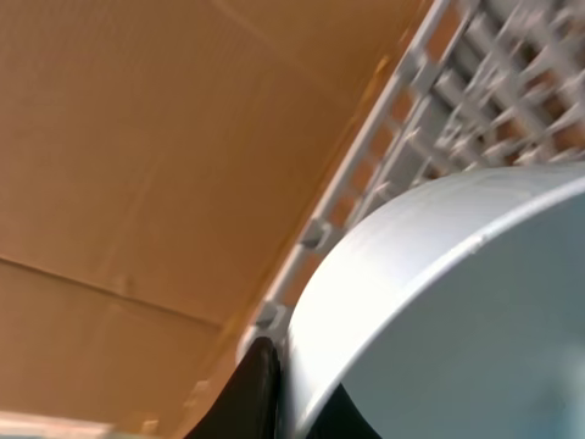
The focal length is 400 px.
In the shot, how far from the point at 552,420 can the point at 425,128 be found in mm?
321

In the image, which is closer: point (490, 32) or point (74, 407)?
point (490, 32)

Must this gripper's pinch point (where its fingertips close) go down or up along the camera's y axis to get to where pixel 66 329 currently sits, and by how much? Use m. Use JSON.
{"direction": "down", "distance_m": 0.111}

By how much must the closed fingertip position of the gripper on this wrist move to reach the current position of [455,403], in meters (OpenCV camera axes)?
(0.055, 0.024, 0.030)

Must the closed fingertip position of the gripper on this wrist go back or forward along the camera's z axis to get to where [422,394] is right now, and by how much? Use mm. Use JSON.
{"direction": "forward", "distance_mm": 25}

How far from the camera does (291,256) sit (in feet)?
1.282

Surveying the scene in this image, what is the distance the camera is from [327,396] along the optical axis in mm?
65

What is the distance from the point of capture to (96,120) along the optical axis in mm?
443

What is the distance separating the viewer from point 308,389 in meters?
0.068

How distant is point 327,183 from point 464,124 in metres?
0.220

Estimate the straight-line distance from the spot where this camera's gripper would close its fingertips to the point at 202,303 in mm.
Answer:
509

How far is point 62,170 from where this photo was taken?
0.444 m

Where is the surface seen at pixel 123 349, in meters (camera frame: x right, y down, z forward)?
(-0.239, 0.184, 0.549)

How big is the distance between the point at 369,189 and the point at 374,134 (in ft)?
0.179

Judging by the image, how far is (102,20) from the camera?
1.361 ft

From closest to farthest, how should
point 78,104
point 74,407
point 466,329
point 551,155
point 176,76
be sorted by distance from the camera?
point 466,329
point 551,155
point 78,104
point 176,76
point 74,407

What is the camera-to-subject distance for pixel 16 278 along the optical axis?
1.504 feet

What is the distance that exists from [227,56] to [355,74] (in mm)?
190

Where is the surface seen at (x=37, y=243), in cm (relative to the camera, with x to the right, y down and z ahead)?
(-30.3, 2.8, 45.6)

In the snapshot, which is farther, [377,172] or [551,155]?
[377,172]

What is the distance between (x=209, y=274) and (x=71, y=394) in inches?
9.88

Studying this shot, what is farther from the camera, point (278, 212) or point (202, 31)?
point (278, 212)

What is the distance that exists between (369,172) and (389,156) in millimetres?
26

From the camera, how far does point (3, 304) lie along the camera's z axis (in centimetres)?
46.0

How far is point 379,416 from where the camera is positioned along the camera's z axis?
0.118 meters

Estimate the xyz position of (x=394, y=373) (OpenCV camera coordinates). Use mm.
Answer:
(29, 44, 114)

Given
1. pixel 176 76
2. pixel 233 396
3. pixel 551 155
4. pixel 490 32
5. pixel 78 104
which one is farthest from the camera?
pixel 176 76
